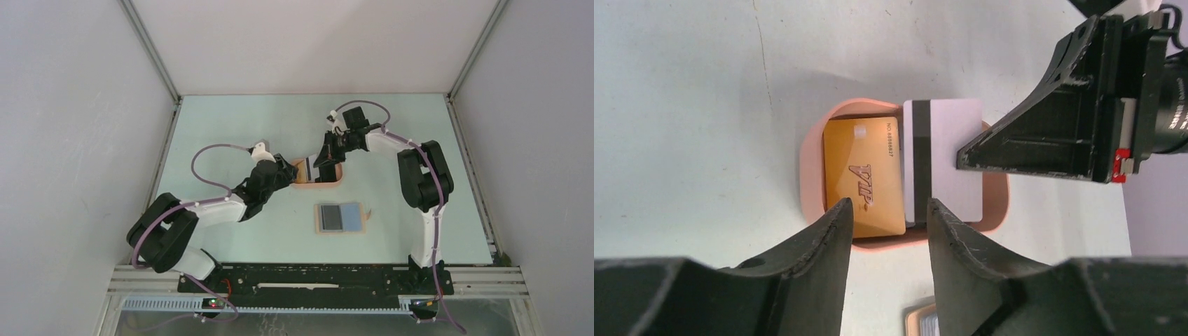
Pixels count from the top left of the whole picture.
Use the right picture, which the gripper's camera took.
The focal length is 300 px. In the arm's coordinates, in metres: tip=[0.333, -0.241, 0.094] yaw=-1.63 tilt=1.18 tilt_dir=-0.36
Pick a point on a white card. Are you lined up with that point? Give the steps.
White card: pixel (948, 140)
Spot straight below the gripper: (819, 213)
Offset right in the image ≈ 0.062 m
Offset up in the image ≈ 0.049 m
Image right, in the arm's axes = (cos(yaw), sin(yaw)) = (cos(-1.63), sin(-1.63)) = (-0.059, -0.998)
Image up, in the arm's axes = (-sin(yaw), cos(yaw)) = (0.998, -0.059)
Move = offset right × image right + offset up × image up = 0.062 × (-0.059, -0.998) + 0.049 × (0.998, -0.059) = (0.045, -0.065) m
New position = tip + move = (0.333, -0.241) + (0.045, -0.065) = (0.378, -0.306) m
Length of the move = √(0.045² + (-0.065)²) = 0.079 m
Lined up (within 0.02 m)? 0.079 ≥ 0.02, so no
